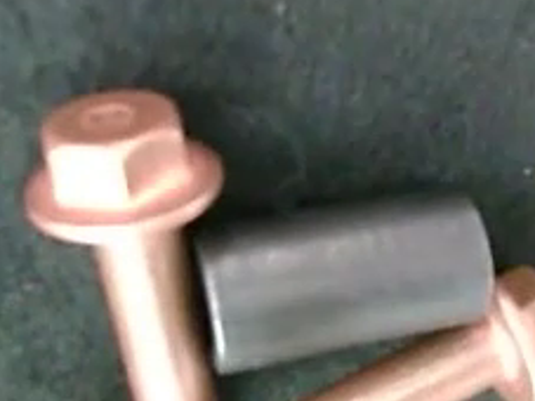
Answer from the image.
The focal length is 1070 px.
Not the length, the width: how wide is the short dark grey metal sleeve @ x=340, y=277? Use cm. Around 1.8 cm, I'd say.
From end to end, how long is the short dark grey metal sleeve @ x=340, y=277? Use cm. Best guess, 3.8 cm.
What's the z-distance of the copper-coloured hex-head bolt @ x=152, y=317 from the camera? Use cm. Its depth is about 13.3 cm.
